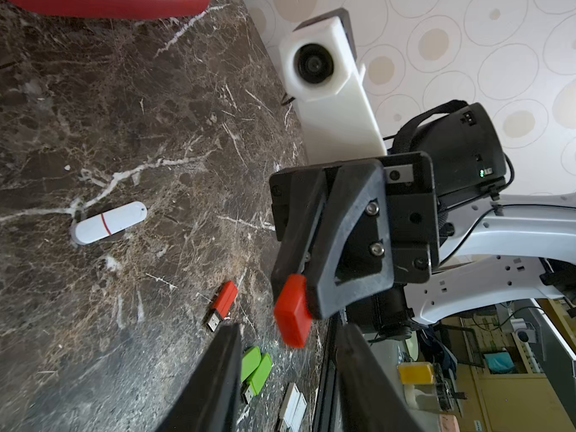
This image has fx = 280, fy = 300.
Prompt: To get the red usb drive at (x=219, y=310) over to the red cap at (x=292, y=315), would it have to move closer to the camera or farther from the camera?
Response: closer

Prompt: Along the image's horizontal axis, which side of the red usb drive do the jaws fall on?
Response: right

